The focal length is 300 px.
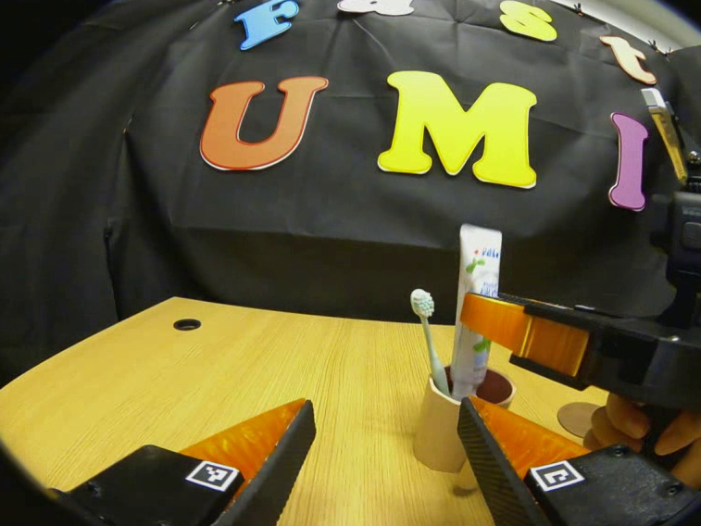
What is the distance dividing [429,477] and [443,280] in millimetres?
443

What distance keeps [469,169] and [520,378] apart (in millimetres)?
462

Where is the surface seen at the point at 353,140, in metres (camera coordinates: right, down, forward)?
(-0.002, -0.291, 0.570)

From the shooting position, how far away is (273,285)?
1.929ft

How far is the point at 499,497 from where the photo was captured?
0.058 meters

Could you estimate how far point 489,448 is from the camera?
0.080m

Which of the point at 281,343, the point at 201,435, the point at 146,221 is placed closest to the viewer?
the point at 201,435

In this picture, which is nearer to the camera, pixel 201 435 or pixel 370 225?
pixel 201 435

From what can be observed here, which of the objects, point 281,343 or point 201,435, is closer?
point 201,435

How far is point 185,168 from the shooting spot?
56.5cm

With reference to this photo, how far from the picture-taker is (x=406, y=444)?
0.717 ft

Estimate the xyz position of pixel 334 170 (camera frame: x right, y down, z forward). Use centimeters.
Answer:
(-3.6, -21.1, 57.2)

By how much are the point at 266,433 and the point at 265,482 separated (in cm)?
3.3

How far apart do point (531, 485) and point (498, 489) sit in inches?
0.69

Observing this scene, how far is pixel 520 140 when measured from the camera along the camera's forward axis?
0.523 metres

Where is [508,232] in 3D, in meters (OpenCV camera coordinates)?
(0.319, -0.075, 0.538)

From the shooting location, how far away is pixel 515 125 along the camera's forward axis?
52.1 centimetres

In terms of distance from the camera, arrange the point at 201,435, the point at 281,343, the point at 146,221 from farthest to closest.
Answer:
1. the point at 146,221
2. the point at 281,343
3. the point at 201,435

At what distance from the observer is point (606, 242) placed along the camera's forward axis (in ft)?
1.665

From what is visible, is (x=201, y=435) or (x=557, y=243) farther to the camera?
(x=557, y=243)

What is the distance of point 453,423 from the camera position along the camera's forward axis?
0.568 feet

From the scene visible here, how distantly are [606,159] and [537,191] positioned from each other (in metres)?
0.237

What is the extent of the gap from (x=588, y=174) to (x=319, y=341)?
0.700 metres
